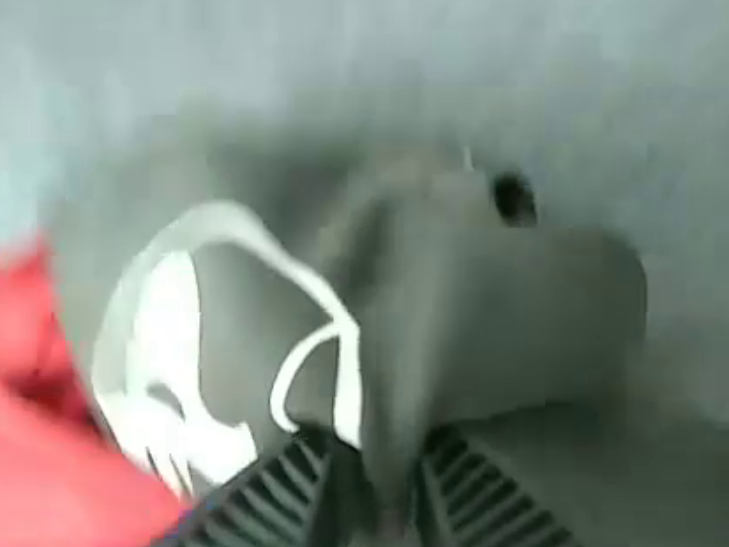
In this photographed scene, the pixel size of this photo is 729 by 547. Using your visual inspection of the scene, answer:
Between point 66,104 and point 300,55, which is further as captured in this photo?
point 66,104

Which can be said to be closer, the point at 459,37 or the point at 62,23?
the point at 459,37

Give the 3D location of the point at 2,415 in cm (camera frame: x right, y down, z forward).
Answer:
(-11.1, 4.4, 25.5)

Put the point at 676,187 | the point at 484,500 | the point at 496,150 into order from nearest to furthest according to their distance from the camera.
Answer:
the point at 484,500 → the point at 676,187 → the point at 496,150

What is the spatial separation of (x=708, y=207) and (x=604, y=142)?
0.047 m

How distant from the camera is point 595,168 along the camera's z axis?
30.8 centimetres

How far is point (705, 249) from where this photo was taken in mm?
288

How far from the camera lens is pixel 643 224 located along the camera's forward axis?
0.979ft

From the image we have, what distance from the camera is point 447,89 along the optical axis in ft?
1.110

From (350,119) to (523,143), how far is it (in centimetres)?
8.0

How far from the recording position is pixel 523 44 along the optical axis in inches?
12.90

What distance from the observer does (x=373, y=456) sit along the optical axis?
0.406 feet

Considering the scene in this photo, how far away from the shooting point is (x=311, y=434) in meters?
0.123

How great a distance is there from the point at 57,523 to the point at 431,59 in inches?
8.98

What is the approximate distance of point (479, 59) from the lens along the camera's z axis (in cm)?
33.5

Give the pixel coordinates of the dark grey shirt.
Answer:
[486, 304]

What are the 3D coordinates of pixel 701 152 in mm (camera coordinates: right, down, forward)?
(128, -46, 294)

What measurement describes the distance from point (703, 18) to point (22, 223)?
1.091 ft
